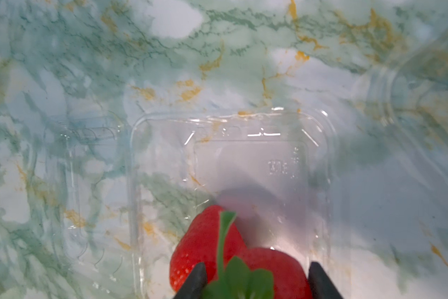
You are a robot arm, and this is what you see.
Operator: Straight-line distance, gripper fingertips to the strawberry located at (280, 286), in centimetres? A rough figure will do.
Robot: 2 centimetres
